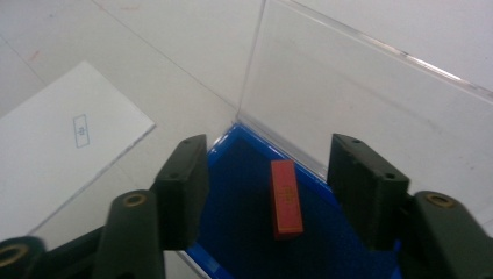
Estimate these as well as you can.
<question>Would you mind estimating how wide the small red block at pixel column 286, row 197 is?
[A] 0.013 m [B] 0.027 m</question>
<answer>A</answer>
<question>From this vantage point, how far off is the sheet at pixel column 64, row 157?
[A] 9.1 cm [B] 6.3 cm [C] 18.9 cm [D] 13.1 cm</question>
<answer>C</answer>
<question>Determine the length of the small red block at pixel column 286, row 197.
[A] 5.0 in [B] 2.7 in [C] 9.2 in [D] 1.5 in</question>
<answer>D</answer>
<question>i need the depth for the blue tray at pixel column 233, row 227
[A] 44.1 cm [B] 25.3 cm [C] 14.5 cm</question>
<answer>C</answer>
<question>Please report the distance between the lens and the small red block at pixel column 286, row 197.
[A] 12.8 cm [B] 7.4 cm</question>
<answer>A</answer>
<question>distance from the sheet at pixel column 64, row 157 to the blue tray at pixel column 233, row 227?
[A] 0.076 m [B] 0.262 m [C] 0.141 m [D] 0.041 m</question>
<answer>C</answer>
